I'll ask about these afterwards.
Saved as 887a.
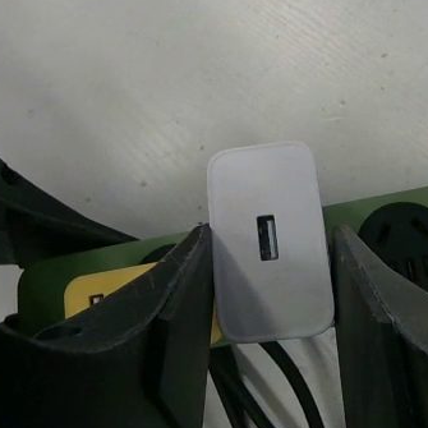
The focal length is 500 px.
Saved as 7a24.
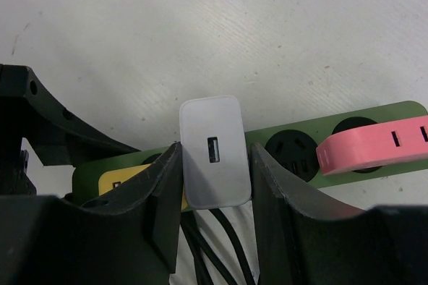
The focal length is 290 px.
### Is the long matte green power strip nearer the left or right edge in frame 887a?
left

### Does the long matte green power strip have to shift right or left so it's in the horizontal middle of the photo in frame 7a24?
right

